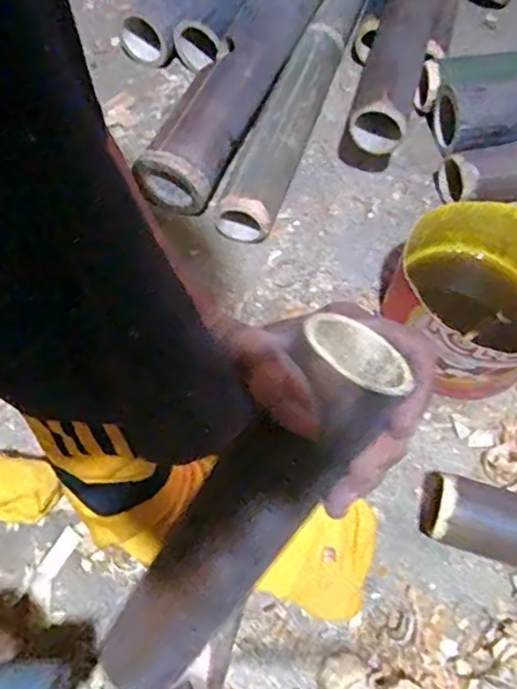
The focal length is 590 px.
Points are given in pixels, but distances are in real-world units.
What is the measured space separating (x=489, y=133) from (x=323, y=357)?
51.5cm

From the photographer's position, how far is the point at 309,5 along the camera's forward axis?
2.345ft

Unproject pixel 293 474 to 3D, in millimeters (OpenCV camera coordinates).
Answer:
(16, 57, 262)

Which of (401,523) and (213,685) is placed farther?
(401,523)

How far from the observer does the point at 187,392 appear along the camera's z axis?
287mm

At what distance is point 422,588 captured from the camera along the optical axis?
1.466 feet

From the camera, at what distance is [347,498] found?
26.0 centimetres

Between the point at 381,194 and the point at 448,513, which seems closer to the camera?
the point at 448,513

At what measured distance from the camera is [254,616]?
1.442 ft

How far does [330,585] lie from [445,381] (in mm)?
199

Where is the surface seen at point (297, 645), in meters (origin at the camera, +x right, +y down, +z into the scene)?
(0.028, 0.214, 0.429)

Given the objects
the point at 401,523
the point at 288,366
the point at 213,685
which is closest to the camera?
the point at 288,366

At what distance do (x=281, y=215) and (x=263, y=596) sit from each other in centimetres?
37.8

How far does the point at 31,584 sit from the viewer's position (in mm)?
448

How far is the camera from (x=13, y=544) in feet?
1.524

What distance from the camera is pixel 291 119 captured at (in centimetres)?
64.5

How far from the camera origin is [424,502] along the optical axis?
1.585 ft

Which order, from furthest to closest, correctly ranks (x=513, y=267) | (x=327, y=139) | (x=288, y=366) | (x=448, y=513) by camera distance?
1. (x=327, y=139)
2. (x=513, y=267)
3. (x=448, y=513)
4. (x=288, y=366)

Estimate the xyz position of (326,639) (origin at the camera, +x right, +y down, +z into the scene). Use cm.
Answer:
(4.9, 21.0, 43.0)

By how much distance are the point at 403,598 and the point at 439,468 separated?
108mm

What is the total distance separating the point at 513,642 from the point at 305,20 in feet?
2.246

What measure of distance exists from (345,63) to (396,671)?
0.691 meters
